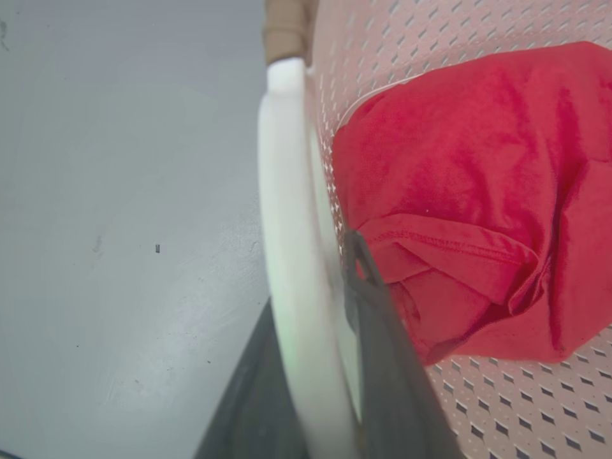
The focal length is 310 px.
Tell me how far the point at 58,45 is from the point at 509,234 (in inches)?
21.71

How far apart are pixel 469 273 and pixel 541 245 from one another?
0.174 ft

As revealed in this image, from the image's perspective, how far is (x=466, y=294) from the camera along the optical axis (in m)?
0.214

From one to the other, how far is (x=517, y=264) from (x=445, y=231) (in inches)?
2.12

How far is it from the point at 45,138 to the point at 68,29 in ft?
0.479

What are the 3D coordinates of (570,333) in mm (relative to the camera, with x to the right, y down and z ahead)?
(179, 71, 193)

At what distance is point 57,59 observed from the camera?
1.325 feet

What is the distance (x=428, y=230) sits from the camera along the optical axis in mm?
205

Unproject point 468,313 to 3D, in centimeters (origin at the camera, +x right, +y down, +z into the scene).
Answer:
(11.3, 5.8, 20.8)

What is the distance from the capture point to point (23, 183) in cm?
38.7

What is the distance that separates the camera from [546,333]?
19.9 cm

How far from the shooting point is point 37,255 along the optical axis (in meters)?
0.369

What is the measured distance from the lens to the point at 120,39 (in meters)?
0.395

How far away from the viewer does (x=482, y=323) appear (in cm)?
21.4

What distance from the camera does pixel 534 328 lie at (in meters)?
0.199

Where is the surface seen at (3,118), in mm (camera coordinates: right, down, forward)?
(-381, -139, 406)
